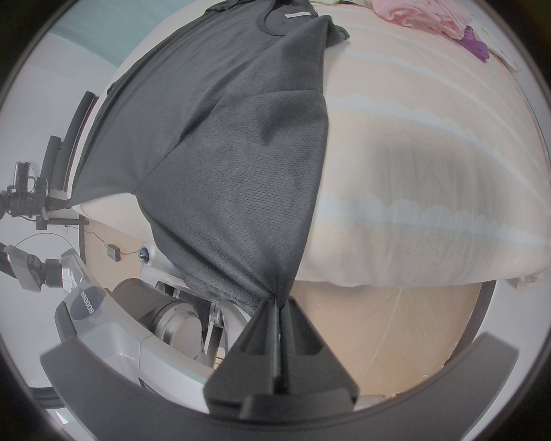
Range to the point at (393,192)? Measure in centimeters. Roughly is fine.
It's about 8 centimeters away.
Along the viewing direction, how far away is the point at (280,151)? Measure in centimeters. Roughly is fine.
Roughly 9 centimeters.
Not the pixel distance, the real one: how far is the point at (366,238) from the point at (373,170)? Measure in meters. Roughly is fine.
I'd say 0.04 meters.
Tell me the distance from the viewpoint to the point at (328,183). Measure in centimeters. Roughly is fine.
Roughly 8 centimeters from the viewpoint.
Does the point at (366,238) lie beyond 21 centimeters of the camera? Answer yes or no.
no
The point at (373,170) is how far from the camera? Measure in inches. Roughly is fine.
3 inches from the camera.
